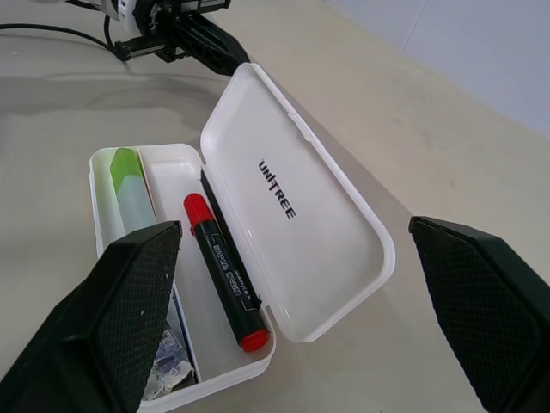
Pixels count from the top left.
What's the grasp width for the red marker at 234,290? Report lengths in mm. 18 millimetres
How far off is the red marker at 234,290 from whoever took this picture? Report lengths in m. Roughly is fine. 0.21 metres
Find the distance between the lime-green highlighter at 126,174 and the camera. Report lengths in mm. 253 millimetres
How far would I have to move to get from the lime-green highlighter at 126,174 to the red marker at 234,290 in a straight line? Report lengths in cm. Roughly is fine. 12 centimetres
